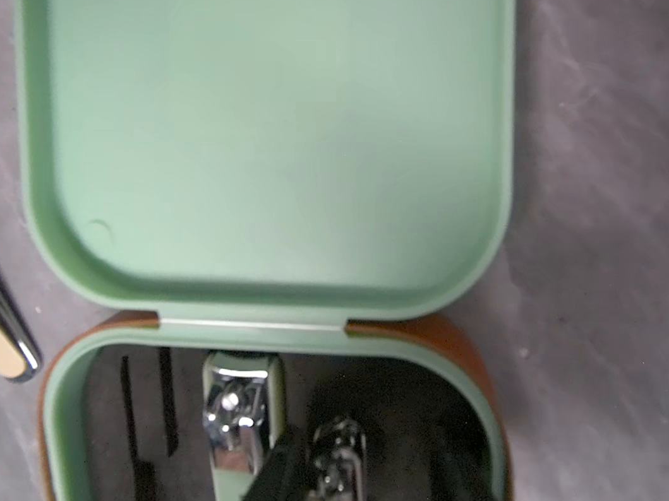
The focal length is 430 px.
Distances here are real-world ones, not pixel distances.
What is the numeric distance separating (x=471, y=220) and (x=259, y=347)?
0.179 ft

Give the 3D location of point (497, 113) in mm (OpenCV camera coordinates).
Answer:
(36, -28, 90)

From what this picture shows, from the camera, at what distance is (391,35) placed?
0.088 meters

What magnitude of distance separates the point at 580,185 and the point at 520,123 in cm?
1.9

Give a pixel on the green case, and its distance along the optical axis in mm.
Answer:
(268, 67), 92 mm

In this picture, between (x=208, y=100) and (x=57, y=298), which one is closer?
(x=208, y=100)

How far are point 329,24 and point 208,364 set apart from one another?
7.6 cm

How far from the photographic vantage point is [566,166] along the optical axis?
3.67 inches

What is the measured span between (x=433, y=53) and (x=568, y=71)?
29 millimetres

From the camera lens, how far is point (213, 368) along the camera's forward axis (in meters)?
0.101

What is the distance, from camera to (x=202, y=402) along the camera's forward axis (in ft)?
0.358

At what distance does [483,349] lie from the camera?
0.106 meters

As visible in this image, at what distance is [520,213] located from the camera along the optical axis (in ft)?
0.319

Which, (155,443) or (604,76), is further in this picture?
(155,443)

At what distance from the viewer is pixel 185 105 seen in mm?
97

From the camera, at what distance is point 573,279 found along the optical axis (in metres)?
0.099

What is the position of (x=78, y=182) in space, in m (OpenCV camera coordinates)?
(-0.064, -0.016, 0.106)
